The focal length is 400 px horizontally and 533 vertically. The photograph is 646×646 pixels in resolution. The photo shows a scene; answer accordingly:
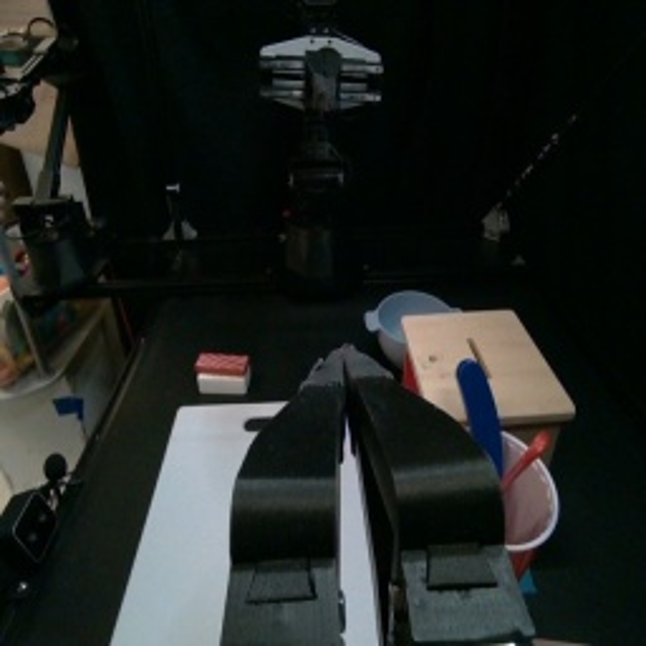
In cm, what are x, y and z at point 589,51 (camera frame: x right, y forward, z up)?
(43.4, 64.3, 33.5)

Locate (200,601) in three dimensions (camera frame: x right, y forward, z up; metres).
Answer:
(-0.122, 0.382, -0.203)

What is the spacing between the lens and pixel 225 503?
1.511 ft

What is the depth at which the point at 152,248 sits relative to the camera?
881mm

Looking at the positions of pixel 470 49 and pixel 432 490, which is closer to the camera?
pixel 432 490

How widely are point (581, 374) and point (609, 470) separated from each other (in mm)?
159

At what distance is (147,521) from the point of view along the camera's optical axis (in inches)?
17.47

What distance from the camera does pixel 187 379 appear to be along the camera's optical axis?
0.618 metres

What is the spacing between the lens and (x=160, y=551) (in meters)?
0.419

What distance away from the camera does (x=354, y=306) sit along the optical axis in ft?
2.507

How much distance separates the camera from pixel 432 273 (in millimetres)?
819

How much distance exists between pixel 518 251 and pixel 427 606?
36.90 inches

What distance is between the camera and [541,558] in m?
0.410

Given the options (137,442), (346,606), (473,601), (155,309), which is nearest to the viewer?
(473,601)

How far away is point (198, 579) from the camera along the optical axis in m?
0.398

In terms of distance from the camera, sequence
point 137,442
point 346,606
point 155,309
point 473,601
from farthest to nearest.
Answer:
1. point 155,309
2. point 137,442
3. point 346,606
4. point 473,601

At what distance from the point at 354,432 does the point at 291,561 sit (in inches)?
2.22

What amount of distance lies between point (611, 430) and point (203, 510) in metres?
0.543

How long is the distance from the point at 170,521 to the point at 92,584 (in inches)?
3.28

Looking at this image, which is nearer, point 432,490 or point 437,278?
point 432,490

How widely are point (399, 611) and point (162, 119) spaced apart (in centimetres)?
89.9

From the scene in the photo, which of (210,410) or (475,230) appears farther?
(475,230)

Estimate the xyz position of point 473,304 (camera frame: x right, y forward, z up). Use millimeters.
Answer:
(287, 767, 29)
